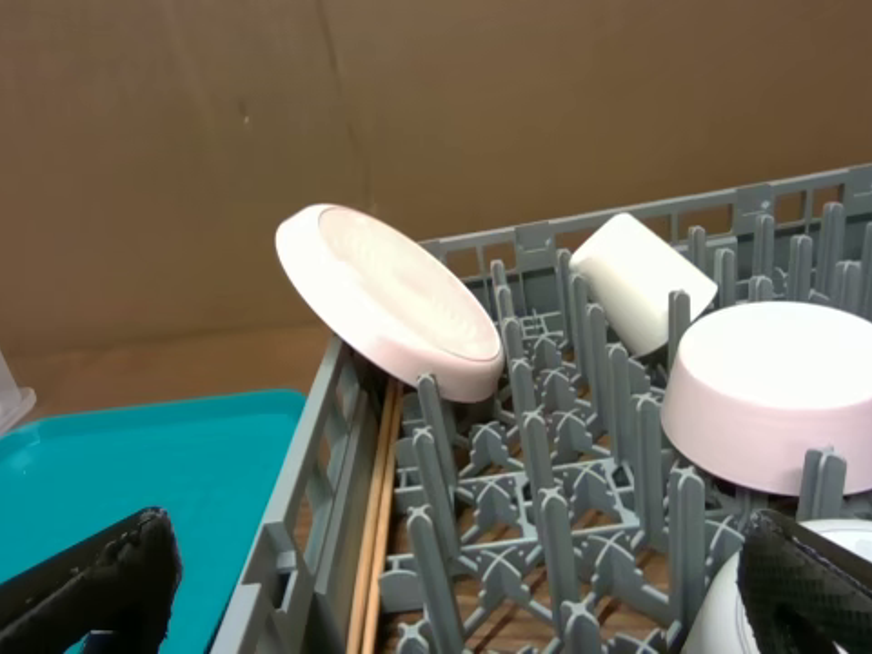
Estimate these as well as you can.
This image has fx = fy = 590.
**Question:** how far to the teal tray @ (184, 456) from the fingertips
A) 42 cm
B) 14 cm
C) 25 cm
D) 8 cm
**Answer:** A) 42 cm

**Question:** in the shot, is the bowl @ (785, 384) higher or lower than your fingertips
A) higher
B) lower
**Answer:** A) higher

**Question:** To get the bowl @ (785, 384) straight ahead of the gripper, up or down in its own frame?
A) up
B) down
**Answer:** B) down

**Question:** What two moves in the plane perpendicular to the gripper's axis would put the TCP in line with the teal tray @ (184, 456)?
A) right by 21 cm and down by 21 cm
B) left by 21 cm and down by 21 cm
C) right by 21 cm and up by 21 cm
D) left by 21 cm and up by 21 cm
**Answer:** B) left by 21 cm and down by 21 cm

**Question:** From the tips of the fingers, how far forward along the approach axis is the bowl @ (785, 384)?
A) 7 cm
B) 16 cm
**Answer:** B) 16 cm

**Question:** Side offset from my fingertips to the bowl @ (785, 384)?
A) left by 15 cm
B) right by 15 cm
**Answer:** B) right by 15 cm

